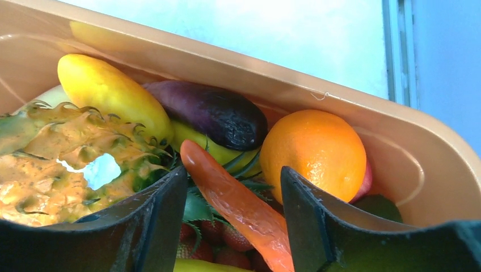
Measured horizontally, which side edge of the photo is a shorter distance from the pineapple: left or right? left
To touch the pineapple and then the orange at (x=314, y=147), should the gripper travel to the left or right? right
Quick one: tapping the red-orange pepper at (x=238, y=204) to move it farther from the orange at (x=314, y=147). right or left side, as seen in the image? right
